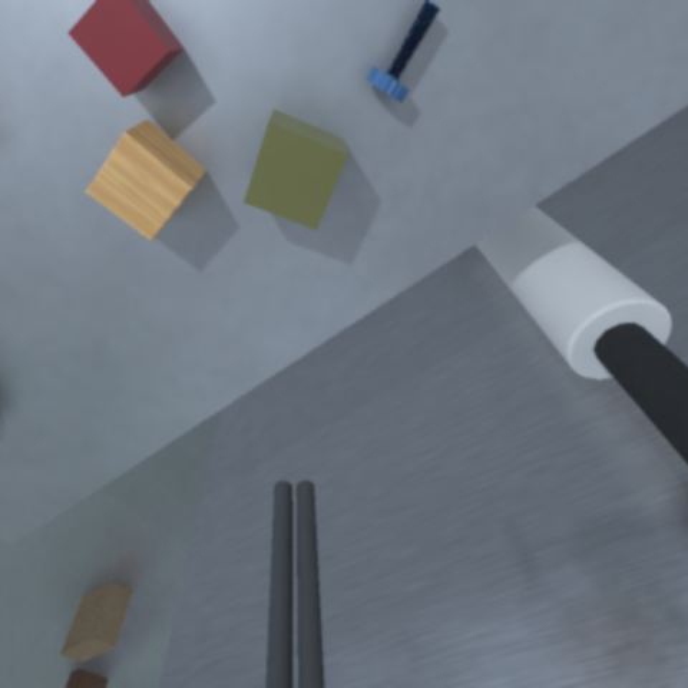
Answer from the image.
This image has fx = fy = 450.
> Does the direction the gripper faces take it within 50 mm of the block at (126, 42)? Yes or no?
no
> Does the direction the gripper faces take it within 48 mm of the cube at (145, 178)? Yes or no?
no
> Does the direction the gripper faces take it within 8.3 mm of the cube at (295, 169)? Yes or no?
no
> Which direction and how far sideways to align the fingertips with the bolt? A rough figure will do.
right: 72 mm
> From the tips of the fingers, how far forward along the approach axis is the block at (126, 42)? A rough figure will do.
251 mm
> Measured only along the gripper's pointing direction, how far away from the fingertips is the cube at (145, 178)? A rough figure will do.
243 mm
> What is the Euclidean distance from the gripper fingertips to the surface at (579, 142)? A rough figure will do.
357 mm
